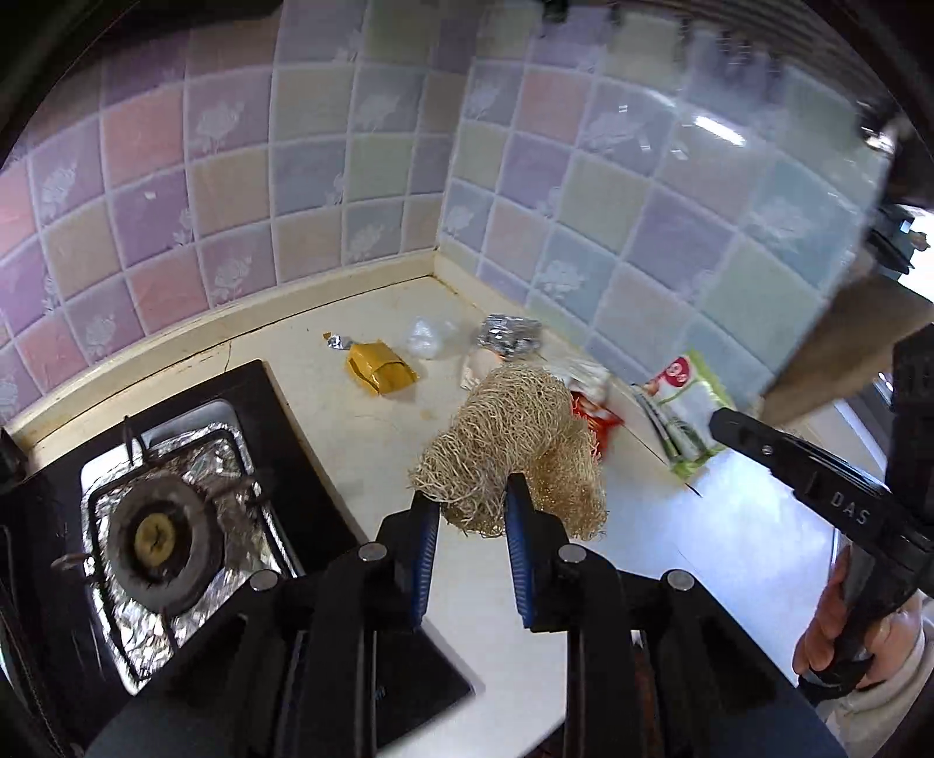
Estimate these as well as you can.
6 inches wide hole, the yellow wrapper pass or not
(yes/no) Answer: yes
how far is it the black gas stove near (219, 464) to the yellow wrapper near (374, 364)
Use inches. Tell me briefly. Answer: Approximately 7.4 inches.
